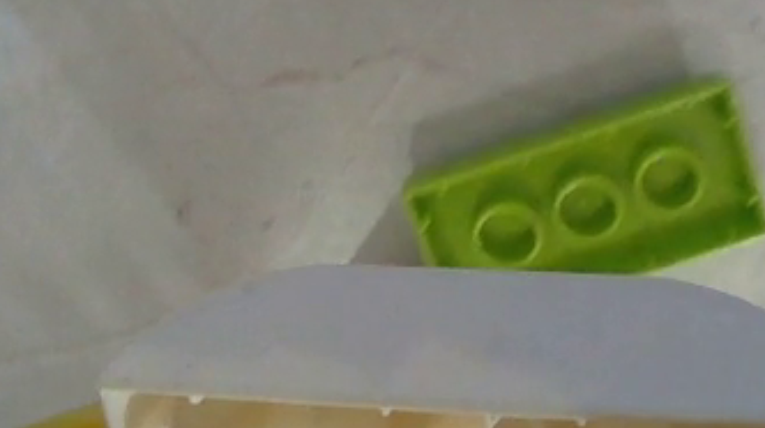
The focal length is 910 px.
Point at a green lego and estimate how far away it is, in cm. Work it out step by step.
Location: (641, 187)
Edge pixels: (421, 256), (746, 152)
Apparent size = √((746 − 421)² + (256 − 152)²) = 341 px
Physical size ≈ 6.4 cm
Depth = focal length × physical size ÷ apparent size = 910 × 6.4 ÷ 341 = 17.1 cm
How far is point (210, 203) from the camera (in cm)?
18.0
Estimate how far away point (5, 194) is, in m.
0.179
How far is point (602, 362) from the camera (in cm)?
7.8
